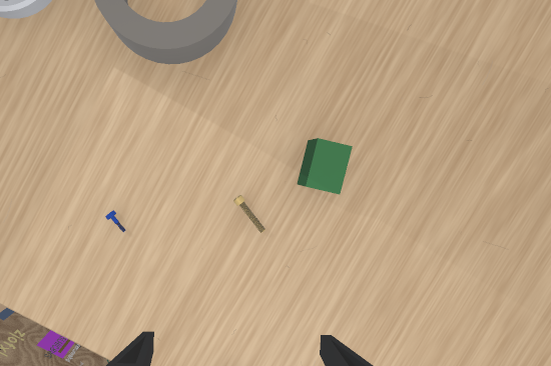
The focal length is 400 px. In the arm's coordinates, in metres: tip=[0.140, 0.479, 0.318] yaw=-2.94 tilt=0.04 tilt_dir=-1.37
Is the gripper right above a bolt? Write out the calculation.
Bolt: at (250, 215)
Where the gripper would land: (220, 233)
Gap right in the picture ≈ 0.026 m
Gap up in the picture ≈ 0.018 m
Picture right, in the arm's axes = (cos(yaw), sin(yaw)) = (cos(-2.94), sin(-2.94)) = (-0.980, -0.200)
Picture up, in the arm's axes = (-sin(yaw), cos(yaw)) = (0.200, -0.980)
Move = gap right × picture right + gap up × picture up = 0.026 × (-0.980, -0.200) + 0.018 × (0.200, -0.980) = (-0.022, -0.023) m
Target = tip + move = (0.140, 0.479) + (-0.022, -0.023) = (0.118, 0.456) m
Length of the move = √((-0.022)² + (-0.023)²) = 0.032 m
Lined up (within 0.02 m)? 0.032 ≥ 0.02, so no
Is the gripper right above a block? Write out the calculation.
Block: at (325, 165)
Where the gripper would land: (220, 233)
Gap right in the picture ≈ 0.084 m
Gap up in the picture ≈ 0.066 m
Picture right, in the arm's axes = (cos(yaw), sin(yaw)) = (cos(-2.94), sin(-2.94)) = (-0.980, -0.200)
Picture up, in the arm's axes = (-sin(yaw), cos(yaw)) = (0.200, -0.980)
Move = gap right × picture right + gap up × picture up = 0.084 × (-0.980, -0.200) + 0.066 × (0.200, -0.980) = (-0.069, -0.081) m
Target = tip + move = (0.140, 0.479) + (-0.069, -0.081) = (0.071, 0.398) m
Length of the move = √((-0.069)² + (-0.081)²) = 0.106 m
Lined up (within 0.02 m)? 0.106 ≥ 0.02, so no
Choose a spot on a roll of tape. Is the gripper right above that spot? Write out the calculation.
Roll of tape: at (166, 36)
Where the gripper would land: (220, 233)
Gap right in the picture ≈ -0.048 m
Gap up in the picture ≈ 0.160 m
Picture right, in the arm's axes = (cos(yaw), sin(yaw)) = (cos(-2.94), sin(-2.94)) = (-0.980, -0.200)
Picture up, in the arm's axes = (-sin(yaw), cos(yaw)) = (0.200, -0.980)
Move = gap right × picture right + gap up × picture up = -0.048 × (-0.980, -0.200) + 0.160 × (0.200, -0.980) = (0.079, -0.147) m
Target = tip + move = (0.140, 0.479) + (0.079, -0.147) = (0.219, 0.332) m
Length of the move = √(0.079² + (-0.147)²) = 0.167 m
Lined up (within 0.02 m)? 0.167 ≥ 0.02, so no
